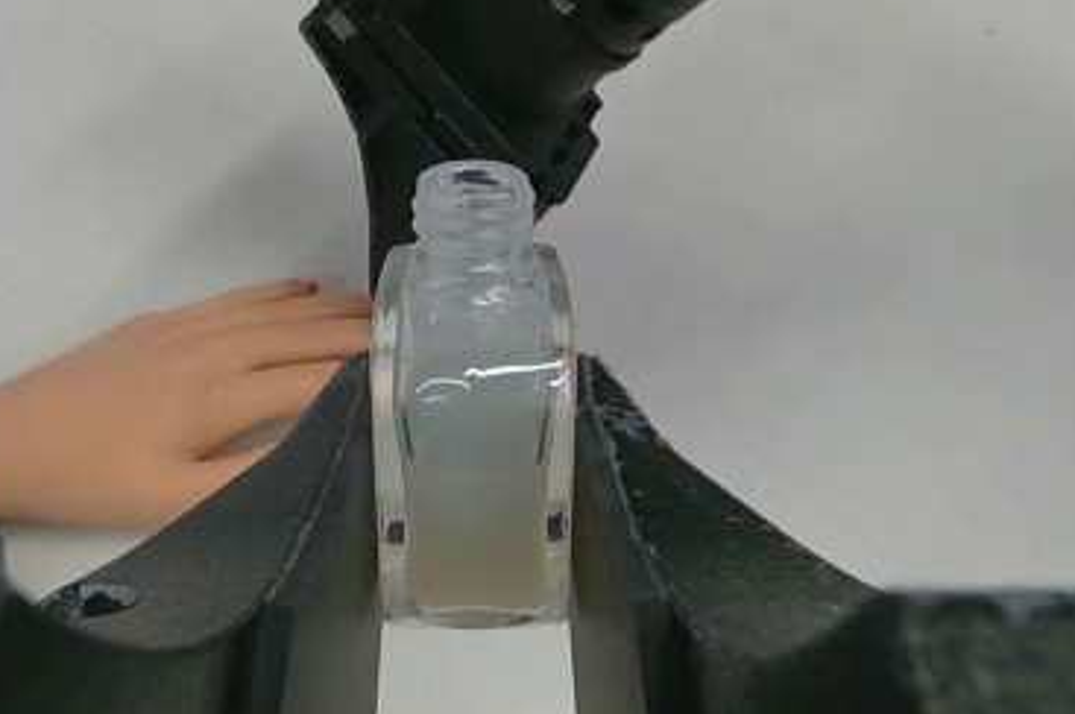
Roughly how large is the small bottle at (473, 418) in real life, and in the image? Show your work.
True size ≈ 5.5 cm
Edge pixels: (473, 162), (473, 624)
Size in pixels = 624 - 162 = 462 px
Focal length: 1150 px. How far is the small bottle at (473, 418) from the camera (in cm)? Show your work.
Distance from the camera = focal length * true size / size in pixels = 1150 * 5.5 / 462 = 13.7 cm
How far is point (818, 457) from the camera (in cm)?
44.0
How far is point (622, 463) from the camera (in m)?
0.11
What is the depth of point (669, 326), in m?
0.48
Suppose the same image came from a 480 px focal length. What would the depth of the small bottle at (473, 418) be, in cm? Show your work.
Distance from the camera = focal length * true size / size in pixels = 480 * 5.5 / 462 = 5.7 cm
